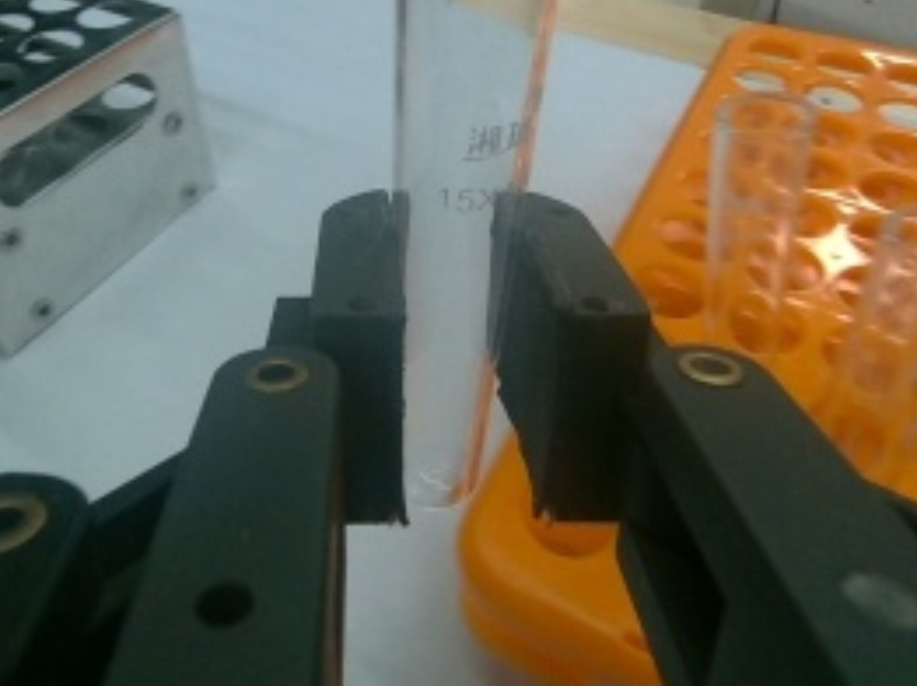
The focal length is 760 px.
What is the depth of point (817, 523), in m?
0.054
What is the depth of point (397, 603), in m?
0.183
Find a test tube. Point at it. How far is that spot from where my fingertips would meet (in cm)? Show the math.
Where the fingertips would meet: at (451, 310), depth ≈ 11.2 cm
Test tube: at (764, 180), depth ≈ 12.7 cm
Ahead = object depth − fingertip depth = 12.7 − 11.2 = 1.5 cm
Right of the fingertips ≈ 5.4 cm
Down from the fingertips ≈ -2.1 cm
Straight-line distance = √(ahead² + right² + down²) = √(1.5² + 5.4² + (-2.1)²) = 6.0 cm
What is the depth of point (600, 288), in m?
0.079
